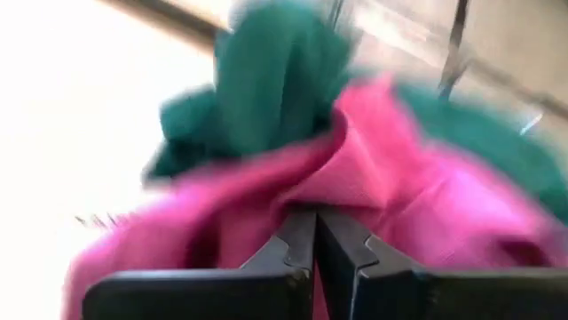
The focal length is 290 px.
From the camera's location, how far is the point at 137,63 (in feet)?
0.760

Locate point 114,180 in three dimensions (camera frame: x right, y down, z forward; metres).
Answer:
(-0.122, 0.014, 0.200)

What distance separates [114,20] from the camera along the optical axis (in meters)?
0.239

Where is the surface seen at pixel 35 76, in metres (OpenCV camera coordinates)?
(-0.186, -0.062, 0.209)

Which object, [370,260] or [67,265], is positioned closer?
[370,260]

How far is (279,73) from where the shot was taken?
12.0cm

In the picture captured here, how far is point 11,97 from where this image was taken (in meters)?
0.201

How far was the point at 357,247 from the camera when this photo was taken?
2.64 inches

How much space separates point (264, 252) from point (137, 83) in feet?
0.704

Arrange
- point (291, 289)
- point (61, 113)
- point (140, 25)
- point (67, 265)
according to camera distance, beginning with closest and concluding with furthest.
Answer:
point (291, 289) < point (67, 265) < point (61, 113) < point (140, 25)

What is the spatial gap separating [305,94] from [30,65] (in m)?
0.222

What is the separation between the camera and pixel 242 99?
0.400ft

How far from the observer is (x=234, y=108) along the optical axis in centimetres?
12.3

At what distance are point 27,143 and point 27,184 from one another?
0.029m

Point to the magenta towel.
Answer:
(265, 204)

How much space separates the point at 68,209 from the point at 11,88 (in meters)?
0.100

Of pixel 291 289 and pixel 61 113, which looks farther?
pixel 61 113

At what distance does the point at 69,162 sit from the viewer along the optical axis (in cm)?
19.7
